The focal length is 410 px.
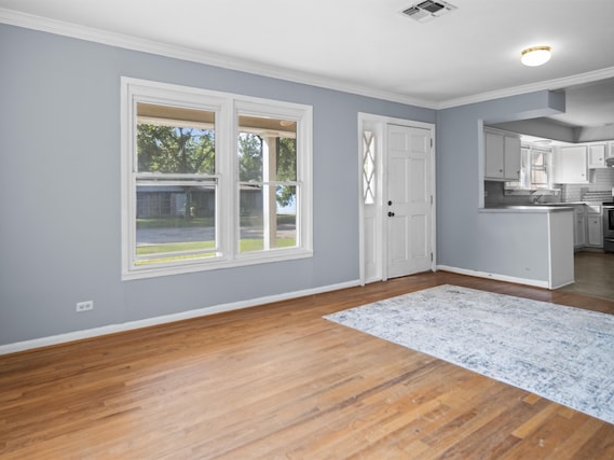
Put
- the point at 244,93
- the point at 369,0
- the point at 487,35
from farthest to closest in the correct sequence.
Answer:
the point at 244,93 → the point at 487,35 → the point at 369,0

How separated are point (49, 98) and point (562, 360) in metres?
4.38

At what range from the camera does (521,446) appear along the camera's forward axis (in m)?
1.90

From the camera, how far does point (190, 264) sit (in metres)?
4.03

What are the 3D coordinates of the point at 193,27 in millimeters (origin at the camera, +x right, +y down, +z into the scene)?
(-950, -1702, 3458)

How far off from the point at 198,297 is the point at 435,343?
2.29m

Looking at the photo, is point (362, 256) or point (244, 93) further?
point (362, 256)

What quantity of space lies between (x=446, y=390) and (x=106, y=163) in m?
3.21

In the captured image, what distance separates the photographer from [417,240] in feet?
20.6

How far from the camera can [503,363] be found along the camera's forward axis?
2855 millimetres

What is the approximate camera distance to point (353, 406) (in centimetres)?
231

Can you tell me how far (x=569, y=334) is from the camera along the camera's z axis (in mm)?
3404

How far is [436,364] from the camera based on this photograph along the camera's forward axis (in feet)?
9.43

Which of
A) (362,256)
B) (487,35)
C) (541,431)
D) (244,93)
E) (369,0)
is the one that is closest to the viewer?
(541,431)

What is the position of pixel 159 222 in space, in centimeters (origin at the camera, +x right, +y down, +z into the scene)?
(-141, -7, 393)

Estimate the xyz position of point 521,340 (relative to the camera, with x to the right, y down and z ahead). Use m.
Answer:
(1.73, 0.90, 3.28)

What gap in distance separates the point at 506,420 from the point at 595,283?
4.26 metres

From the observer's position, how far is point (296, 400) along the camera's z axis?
2402 mm

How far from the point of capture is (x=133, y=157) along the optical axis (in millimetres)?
3722

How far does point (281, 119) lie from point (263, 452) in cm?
364

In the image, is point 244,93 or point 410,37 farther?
point 244,93

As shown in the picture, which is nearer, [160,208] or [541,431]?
[541,431]

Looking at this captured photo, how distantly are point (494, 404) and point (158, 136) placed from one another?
138 inches
